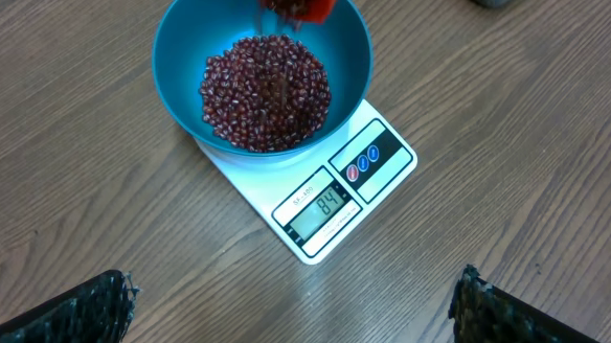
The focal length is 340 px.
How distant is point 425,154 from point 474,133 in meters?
0.061

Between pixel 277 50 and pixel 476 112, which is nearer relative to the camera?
pixel 277 50

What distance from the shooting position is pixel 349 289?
0.312 m

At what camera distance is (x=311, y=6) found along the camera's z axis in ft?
0.614

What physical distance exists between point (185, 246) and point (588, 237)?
1.287 feet

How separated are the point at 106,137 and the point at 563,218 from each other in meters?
0.466

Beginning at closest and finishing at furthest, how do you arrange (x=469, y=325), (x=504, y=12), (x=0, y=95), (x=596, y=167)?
1. (x=469, y=325)
2. (x=0, y=95)
3. (x=596, y=167)
4. (x=504, y=12)

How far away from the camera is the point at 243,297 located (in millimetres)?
303

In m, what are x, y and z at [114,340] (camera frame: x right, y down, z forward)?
(-0.051, 0.045, 0.088)

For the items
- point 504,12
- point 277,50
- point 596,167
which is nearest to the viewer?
point 277,50

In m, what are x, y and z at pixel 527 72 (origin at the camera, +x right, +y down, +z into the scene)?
(0.251, -0.112, 0.387)

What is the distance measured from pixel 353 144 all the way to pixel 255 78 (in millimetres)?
109

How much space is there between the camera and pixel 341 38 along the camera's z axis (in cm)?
29.7

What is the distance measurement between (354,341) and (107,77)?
1.177ft

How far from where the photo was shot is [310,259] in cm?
30.2

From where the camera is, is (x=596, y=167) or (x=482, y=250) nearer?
(x=482, y=250)

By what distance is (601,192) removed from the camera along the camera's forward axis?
1.165ft

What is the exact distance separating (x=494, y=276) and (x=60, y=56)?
0.497 m

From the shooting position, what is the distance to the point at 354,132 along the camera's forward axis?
1.079ft

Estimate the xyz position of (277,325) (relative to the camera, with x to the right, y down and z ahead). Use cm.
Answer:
(-2.5, 13.6, 29.9)

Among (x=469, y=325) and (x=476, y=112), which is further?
(x=476, y=112)

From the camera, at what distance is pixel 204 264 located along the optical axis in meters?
0.308

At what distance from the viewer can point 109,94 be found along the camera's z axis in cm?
34.6
